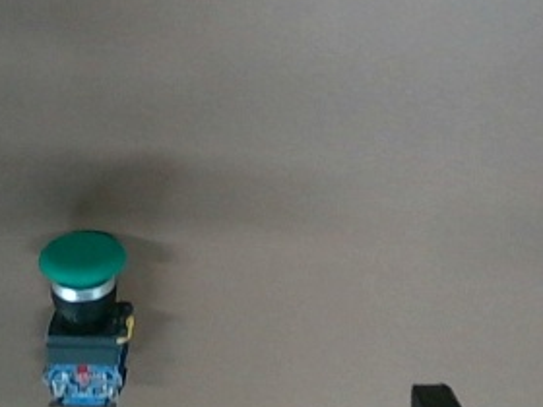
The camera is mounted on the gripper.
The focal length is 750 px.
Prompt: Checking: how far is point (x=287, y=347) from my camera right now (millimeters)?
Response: 380 mm

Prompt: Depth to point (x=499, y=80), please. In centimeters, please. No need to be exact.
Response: 32 cm

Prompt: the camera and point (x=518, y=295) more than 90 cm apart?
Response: no

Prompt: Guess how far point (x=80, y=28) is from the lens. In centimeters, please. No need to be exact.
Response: 31 cm

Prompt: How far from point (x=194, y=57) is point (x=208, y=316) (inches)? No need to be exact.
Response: 5 in

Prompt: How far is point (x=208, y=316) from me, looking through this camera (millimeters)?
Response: 372 mm

